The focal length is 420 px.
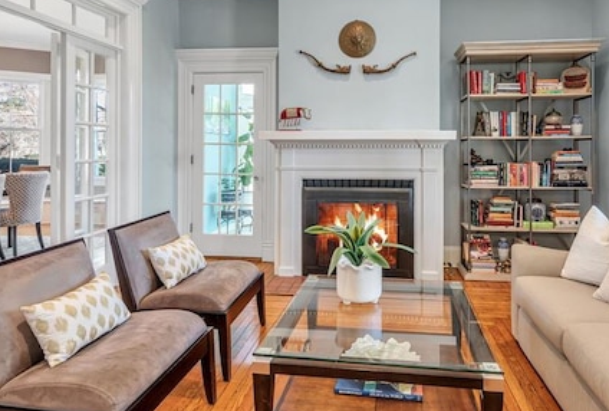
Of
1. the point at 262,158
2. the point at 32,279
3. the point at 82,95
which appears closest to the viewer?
the point at 32,279

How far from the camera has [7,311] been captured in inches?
60.8

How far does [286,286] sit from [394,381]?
219cm

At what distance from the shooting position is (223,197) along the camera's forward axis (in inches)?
177

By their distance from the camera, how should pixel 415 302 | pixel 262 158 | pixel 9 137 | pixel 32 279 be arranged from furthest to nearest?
1. pixel 9 137
2. pixel 262 158
3. pixel 415 302
4. pixel 32 279

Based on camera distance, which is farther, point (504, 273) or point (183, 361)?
point (504, 273)

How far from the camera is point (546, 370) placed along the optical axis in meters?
2.00

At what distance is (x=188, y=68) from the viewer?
435 centimetres

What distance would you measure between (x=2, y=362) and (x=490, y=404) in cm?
159

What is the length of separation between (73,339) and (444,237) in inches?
130

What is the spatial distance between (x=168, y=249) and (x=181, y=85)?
8.35 ft

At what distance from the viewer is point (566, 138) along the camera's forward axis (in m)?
3.53

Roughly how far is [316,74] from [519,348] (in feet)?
8.61

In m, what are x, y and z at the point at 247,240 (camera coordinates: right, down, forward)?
(-0.57, 0.35, 4.50)

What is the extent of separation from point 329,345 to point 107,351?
0.80 m

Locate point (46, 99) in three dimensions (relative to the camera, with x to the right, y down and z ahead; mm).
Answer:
(-4007, -1687, 6775)

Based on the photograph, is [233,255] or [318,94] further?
[233,255]

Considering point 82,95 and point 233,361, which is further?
point 82,95

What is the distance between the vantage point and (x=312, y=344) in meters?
1.71

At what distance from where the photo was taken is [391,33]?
11.4 ft

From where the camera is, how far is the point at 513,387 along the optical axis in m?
2.09

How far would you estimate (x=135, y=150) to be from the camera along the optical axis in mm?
3802

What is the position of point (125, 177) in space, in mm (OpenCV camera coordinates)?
(-1535, -262, 3765)
